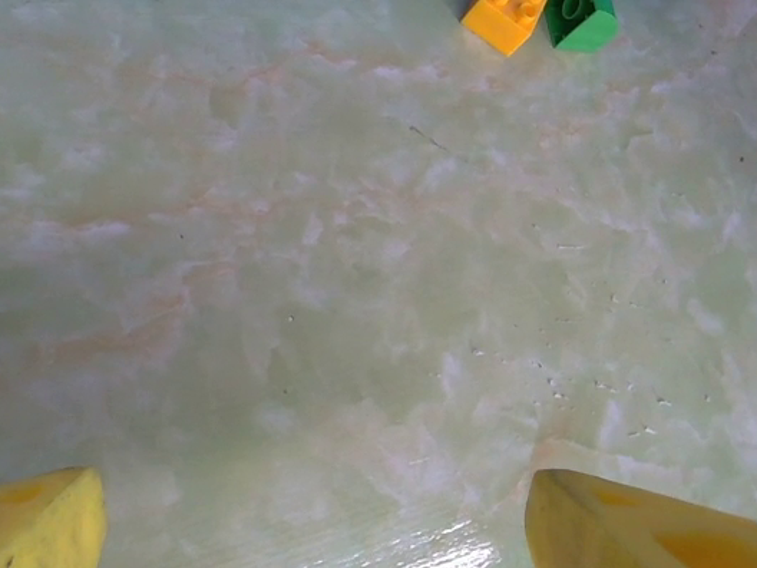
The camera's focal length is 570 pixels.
Right or left — which way should the gripper go to back away from the green studded plastic brick near 581,7?
Left
Can you tell me whether the gripper should move up or down in the image to get away from the green studded plastic brick near 581,7?
Down
